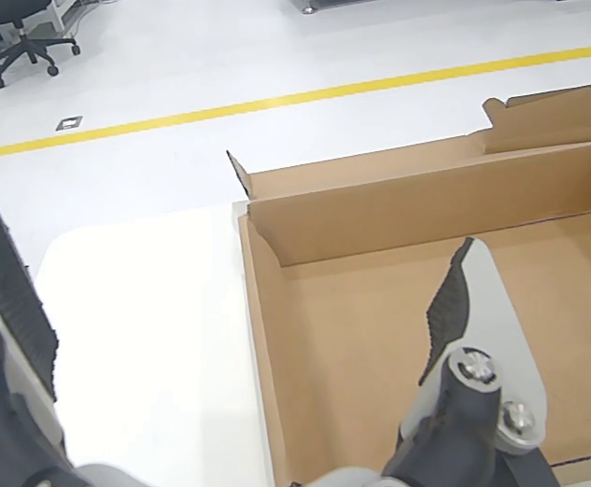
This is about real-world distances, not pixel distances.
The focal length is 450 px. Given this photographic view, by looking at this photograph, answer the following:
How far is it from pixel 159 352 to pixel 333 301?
0.15 metres

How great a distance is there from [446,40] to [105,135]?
1825 millimetres

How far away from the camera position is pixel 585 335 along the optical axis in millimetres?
343

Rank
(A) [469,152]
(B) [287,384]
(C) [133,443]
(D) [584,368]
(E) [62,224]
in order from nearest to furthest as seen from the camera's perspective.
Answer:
(B) [287,384] → (C) [133,443] → (D) [584,368] → (A) [469,152] → (E) [62,224]

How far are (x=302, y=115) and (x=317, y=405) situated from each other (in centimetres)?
182.0

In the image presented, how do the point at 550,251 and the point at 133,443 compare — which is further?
the point at 550,251

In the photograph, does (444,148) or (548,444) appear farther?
(444,148)

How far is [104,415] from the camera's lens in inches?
12.49

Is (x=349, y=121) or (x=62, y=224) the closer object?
(x=62, y=224)

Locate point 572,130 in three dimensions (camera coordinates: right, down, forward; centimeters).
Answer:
(25.2, -10.4, 43.5)

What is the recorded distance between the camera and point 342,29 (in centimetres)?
261.2

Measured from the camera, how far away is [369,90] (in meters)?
2.10

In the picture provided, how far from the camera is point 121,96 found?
230.1cm

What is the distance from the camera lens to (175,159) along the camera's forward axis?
1843 millimetres

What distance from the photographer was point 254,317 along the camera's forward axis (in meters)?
0.29

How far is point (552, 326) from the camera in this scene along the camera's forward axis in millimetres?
351

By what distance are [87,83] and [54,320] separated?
2.54 meters

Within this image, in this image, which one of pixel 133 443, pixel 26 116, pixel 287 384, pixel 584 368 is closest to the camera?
pixel 287 384

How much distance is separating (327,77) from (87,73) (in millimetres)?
1509

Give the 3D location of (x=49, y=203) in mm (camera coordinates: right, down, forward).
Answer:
(-1003, -158, 1690)

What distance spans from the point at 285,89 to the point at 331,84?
8.90 inches

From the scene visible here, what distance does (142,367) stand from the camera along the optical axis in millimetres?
346

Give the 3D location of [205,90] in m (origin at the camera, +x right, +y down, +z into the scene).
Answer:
(-0.461, -0.797, 2.254)
